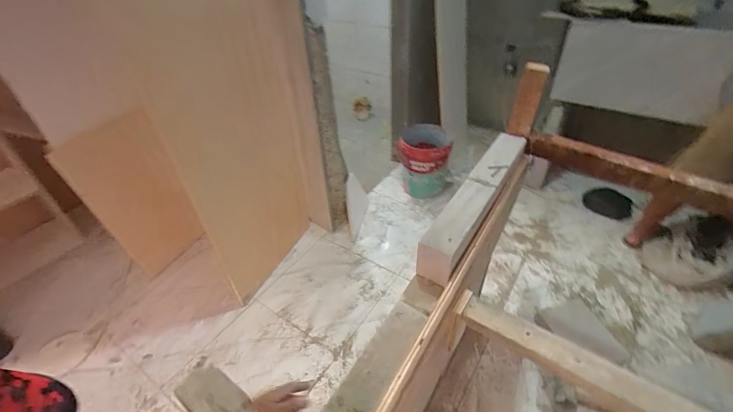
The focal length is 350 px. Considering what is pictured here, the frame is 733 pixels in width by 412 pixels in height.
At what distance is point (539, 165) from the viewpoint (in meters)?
2.085

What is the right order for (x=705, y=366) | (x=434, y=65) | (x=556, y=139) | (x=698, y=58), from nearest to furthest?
1. (x=556, y=139)
2. (x=705, y=366)
3. (x=698, y=58)
4. (x=434, y=65)

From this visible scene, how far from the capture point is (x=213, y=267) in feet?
5.579

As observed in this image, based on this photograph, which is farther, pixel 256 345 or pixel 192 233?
pixel 192 233

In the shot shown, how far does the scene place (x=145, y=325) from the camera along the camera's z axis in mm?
1552

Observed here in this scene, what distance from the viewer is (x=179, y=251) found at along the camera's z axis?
5.864ft

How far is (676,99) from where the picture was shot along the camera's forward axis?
164.4 centimetres

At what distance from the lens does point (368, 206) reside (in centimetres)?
206.2

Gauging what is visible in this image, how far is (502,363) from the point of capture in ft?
4.553

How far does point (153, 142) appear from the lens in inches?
60.48

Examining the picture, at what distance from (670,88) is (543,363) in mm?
1674

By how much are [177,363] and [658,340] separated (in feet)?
6.282

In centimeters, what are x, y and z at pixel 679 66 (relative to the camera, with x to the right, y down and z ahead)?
(138.3, -61.9, 156.9)

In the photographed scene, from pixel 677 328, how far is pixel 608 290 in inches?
10.64

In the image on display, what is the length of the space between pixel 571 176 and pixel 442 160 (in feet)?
2.535

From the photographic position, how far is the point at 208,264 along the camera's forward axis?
1716 millimetres

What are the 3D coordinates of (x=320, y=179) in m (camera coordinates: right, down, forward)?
(-0.241, -0.137, 1.860)

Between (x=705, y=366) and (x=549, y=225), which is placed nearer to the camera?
(x=705, y=366)

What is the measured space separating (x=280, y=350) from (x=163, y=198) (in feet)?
2.982

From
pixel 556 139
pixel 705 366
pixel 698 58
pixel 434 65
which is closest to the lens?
pixel 556 139

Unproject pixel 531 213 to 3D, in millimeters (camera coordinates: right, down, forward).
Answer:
(924, 39, 1988)

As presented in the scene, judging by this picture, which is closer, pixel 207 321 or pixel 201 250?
pixel 207 321

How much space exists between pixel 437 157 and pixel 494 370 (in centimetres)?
102.8
